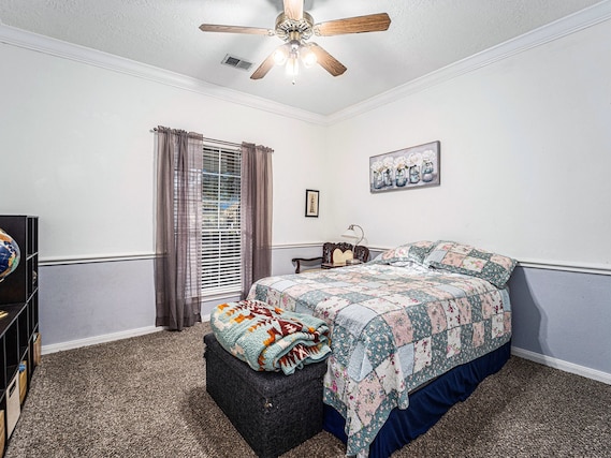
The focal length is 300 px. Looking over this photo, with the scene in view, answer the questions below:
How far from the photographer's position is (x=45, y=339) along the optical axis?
8.44ft

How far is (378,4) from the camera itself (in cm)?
226

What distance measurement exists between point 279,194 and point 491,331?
290 cm

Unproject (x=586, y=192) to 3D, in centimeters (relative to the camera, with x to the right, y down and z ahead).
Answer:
(222, -29, 246)

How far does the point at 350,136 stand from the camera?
4.39m

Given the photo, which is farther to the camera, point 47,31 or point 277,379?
point 47,31

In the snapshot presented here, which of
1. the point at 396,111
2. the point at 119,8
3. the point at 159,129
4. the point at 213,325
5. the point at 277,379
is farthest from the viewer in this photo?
the point at 396,111

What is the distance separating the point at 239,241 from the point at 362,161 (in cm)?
203

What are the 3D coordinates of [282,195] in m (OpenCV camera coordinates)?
(-0.33, -0.48, 4.26)

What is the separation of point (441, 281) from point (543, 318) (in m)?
1.05

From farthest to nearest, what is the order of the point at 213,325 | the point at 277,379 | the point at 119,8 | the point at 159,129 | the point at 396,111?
1. the point at 396,111
2. the point at 159,129
3. the point at 119,8
4. the point at 213,325
5. the point at 277,379

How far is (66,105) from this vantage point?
267 cm

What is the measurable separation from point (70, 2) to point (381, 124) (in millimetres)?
3328

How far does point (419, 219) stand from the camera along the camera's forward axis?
357 centimetres

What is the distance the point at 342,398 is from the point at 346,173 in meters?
3.39

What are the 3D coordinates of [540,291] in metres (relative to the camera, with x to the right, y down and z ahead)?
(2.04, 0.54, 2.68)

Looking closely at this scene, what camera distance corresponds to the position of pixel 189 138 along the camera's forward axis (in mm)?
3314

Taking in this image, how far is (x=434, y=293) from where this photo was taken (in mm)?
2067

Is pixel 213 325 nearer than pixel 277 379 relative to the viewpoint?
No

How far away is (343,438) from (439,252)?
6.60 ft

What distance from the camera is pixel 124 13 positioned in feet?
7.53

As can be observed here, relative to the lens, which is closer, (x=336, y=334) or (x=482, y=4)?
(x=336, y=334)

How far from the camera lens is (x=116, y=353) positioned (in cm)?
262
